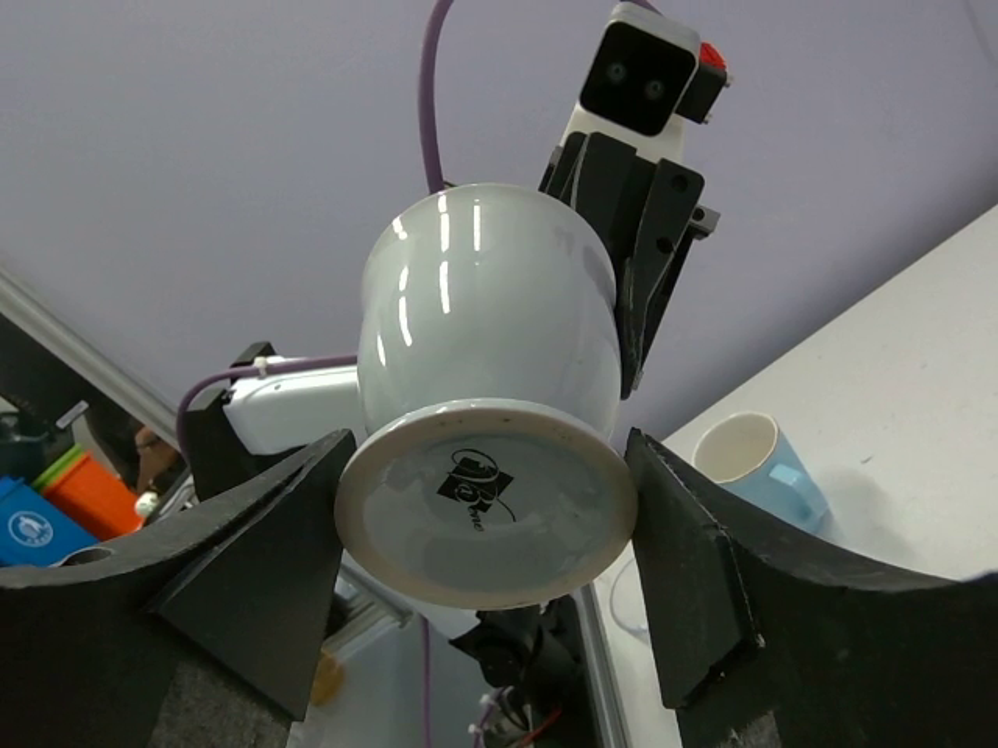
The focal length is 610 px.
The true length of the mug near (487, 497), not its pixel size, is 12 cm.
Between the light blue cup near (757, 474) and the mug near (487, 497), the one closer to the camera is the mug.
For the mug near (487, 497), the width is 7 cm.
The segment joining the light blue cup near (757, 474) and the mug near (487, 497) has a length of 43 cm.
